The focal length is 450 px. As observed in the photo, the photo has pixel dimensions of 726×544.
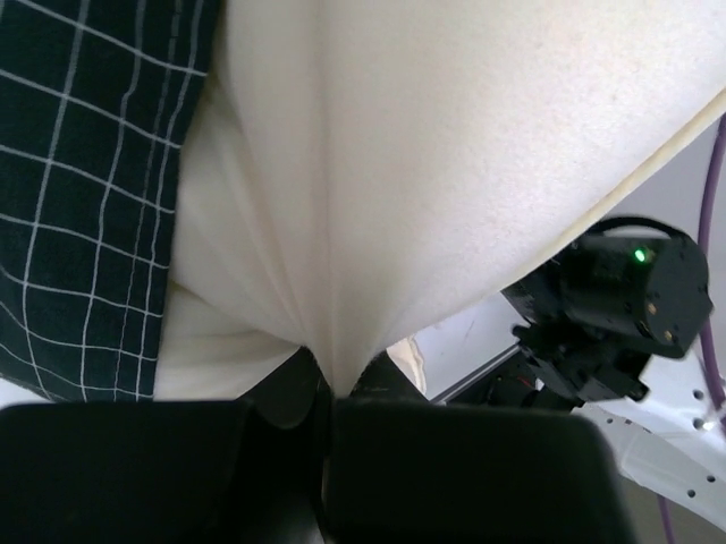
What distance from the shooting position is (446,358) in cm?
60.2

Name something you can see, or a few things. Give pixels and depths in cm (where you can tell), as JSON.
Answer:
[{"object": "cream pillow", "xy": [431, 170]}, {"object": "green light", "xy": [638, 255], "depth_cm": 22.9}]

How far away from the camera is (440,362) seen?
0.597 m

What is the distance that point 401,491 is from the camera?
1.17 inches

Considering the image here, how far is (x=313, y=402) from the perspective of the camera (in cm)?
7.6

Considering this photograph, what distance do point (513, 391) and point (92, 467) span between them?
26.68 inches

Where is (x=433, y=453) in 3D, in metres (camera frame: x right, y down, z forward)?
(0.005, 0.013, 0.031)

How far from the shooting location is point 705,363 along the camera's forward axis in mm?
291

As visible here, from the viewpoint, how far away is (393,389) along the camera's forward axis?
0.084m

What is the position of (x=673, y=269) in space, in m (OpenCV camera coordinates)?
(0.162, -0.001, 0.224)

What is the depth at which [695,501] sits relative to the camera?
1.308 feet

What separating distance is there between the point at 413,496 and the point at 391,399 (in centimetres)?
4.8

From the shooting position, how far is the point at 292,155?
16.3 cm

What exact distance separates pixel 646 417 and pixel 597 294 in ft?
0.431

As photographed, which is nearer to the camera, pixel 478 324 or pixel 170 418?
pixel 170 418

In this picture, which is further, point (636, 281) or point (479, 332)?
point (479, 332)

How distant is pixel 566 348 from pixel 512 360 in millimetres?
410

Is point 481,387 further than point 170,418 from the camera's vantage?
Yes
